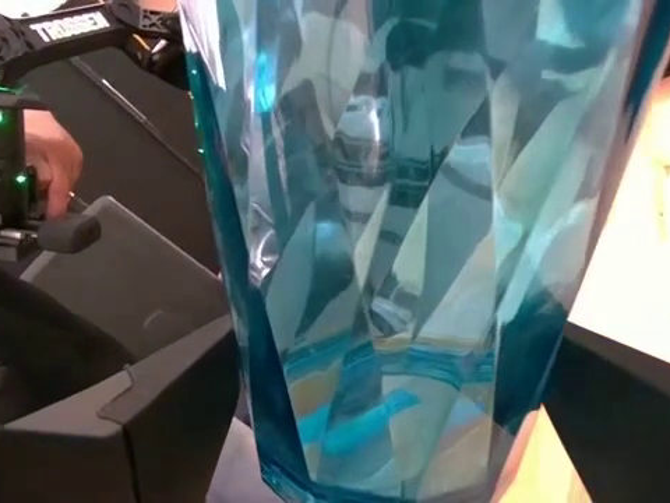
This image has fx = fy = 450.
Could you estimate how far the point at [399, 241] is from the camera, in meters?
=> Roughly 0.071 m from the viewpoint.
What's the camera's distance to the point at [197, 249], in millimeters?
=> About 2416 mm from the camera.
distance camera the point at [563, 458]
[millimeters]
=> I'd say 333 mm.
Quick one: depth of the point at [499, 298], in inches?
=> Somewhere near 2.9 in.
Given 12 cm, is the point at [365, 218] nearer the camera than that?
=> Yes
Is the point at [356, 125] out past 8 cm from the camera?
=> No
